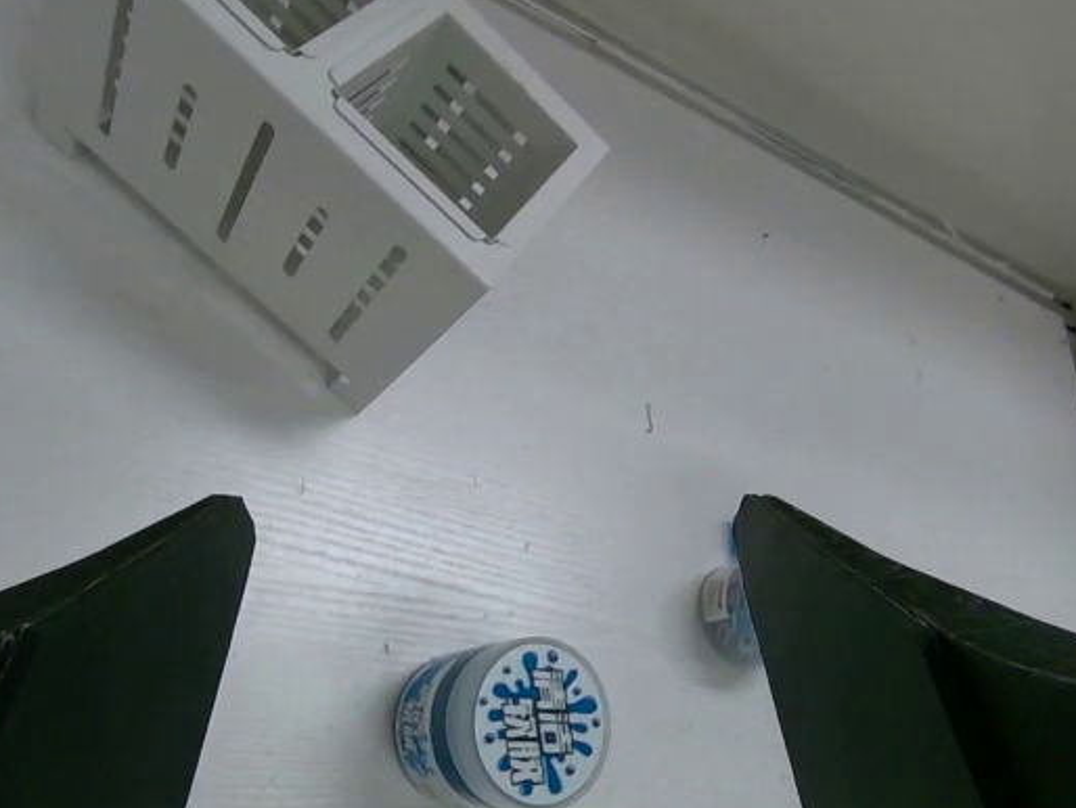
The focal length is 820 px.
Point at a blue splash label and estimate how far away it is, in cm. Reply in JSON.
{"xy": [507, 731], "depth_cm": 29.8}
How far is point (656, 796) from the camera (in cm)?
39.9
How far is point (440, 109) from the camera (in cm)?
34.8
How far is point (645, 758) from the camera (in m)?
0.404
